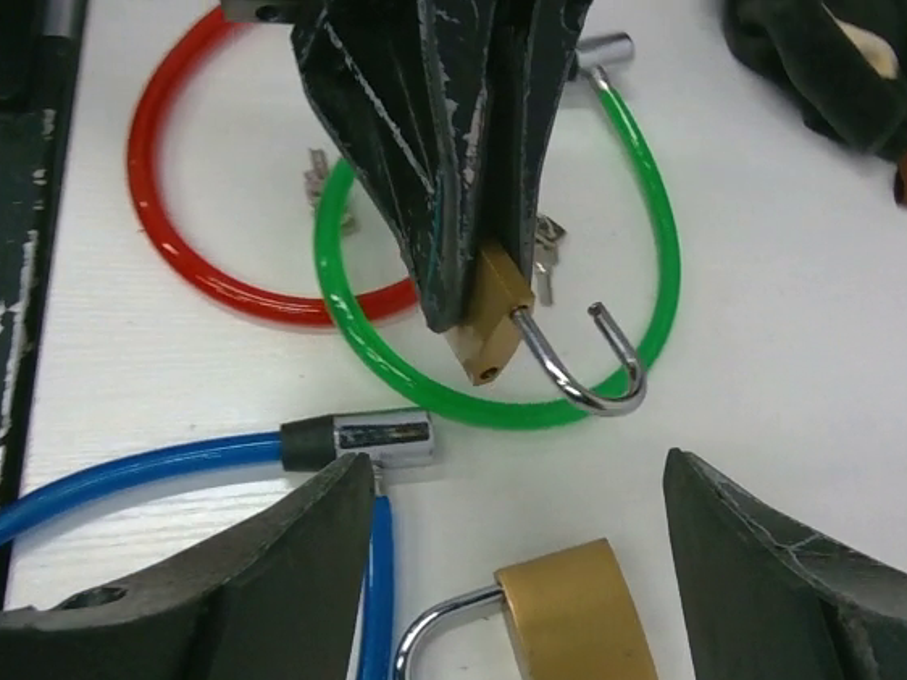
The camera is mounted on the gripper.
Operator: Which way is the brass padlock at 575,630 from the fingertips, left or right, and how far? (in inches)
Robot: Right by 0.8 inches.
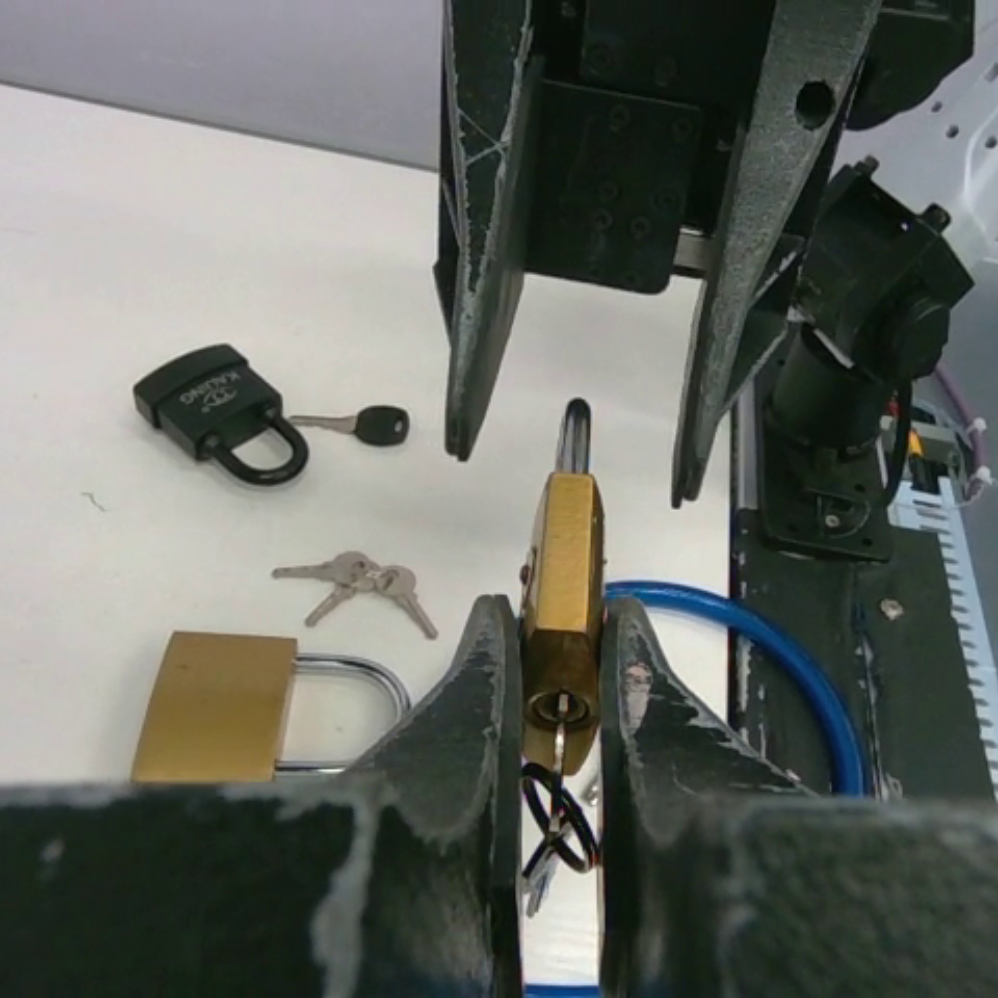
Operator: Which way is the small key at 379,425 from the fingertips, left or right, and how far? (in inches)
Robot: Left by 4.0 inches.
